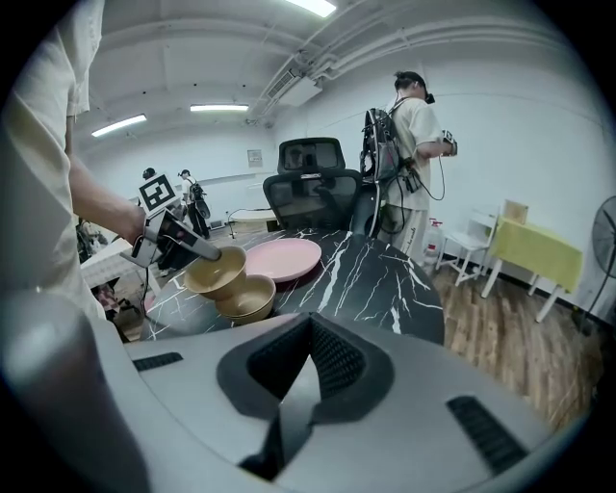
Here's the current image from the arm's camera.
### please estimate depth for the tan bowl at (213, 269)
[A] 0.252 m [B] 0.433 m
A

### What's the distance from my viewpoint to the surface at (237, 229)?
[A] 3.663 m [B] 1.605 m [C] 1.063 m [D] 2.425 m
A

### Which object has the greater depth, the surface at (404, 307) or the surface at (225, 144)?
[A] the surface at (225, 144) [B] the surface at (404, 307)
A

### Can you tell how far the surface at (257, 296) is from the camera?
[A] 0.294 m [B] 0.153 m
A

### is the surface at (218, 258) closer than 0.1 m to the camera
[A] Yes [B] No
B

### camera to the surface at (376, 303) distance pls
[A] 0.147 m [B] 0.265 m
B

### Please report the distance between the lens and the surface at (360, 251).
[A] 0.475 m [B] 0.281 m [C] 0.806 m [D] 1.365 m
A

